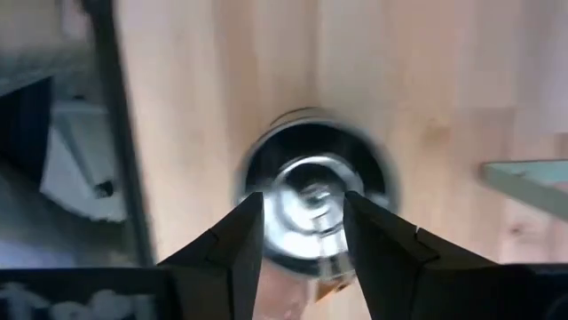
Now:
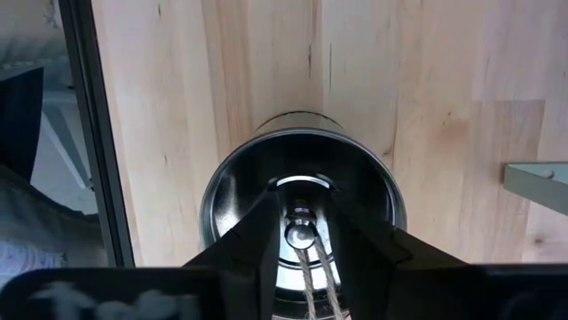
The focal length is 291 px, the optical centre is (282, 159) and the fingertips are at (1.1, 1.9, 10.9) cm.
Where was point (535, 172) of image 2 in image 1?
[510, 170]
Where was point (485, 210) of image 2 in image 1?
[468, 204]
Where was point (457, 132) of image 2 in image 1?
[439, 136]
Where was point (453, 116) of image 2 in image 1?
[435, 122]
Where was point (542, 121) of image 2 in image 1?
[514, 126]
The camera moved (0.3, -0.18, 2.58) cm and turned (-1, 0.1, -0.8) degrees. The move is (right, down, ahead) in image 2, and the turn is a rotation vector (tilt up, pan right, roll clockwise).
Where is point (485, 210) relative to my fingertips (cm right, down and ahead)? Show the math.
In image 1: (468, 204)
Lens distortion: small
Without the rotation = (468, 204) rotated by (1, -0.1, 0.8) degrees = (466, 201)
Shift in x = 466 - 485 = -19 px
Pixels from centre = 466 - 282 = 184 px
Depth = (focal length * move right - pixels from centre * move ahead) / shift = (291 * 0.3 - 184 * 2.58) / (-19) = (87.3 - 474.72) / (-19) = -387.42 / (-19) = 20.4 cm
Right of the camera ~ 14.5 cm
Down from the camera ~ 3.6 cm
From the fingertips = (right, down, depth) - fingertips = (14.5, 3.6, 20.4) - (1.1, 1.9, 10.9) = (13.4, 1.7, 9.5) cm
Between the fingers? no
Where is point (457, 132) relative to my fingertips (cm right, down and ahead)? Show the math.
In image 1: (439, 136)
Lens distortion: small
Without the rotation = (439, 136) rotated by (1, -0.1, 0.8) degrees = (439, 133)
Shift in x = 439 - 457 = -18 px
Pixels from centre = 439 - 282 = 157 px
Depth = (focal length * move right - pixels from centre * move ahead) / shift = (291 * 0.3 - 157 * 2.58) / (-18) = (87.3 - 405.06) / (-18) = -317.76 / (-18) = 17.7 cm
Right of the camera ~ 10.8 cm
Down from the camera ~ -1.6 cm
From the fingertips = (right, down, depth) - fingertips = (10.8, -1.6, 17.7) - (1.1, 1.9, 10.9) = (9.7, -3.5, 6.8) cm
Between the fingers? no
